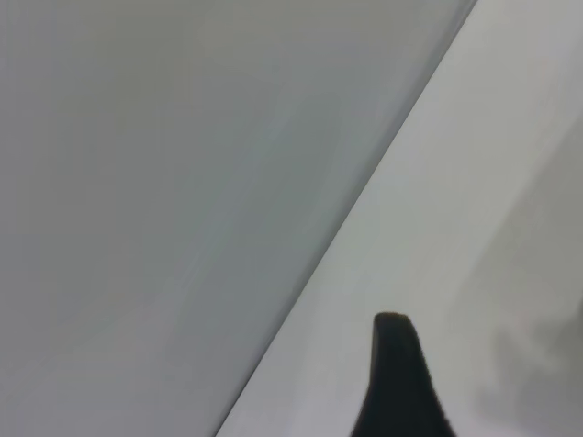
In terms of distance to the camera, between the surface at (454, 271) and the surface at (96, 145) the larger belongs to the surface at (454, 271).
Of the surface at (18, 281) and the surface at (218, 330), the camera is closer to the surface at (18, 281).
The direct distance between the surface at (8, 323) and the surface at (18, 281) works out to 4.1 cm.
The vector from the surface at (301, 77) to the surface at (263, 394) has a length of 33.9 cm.
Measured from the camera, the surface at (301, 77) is 52.5 cm away.
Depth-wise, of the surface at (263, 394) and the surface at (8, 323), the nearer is the surface at (8, 323).
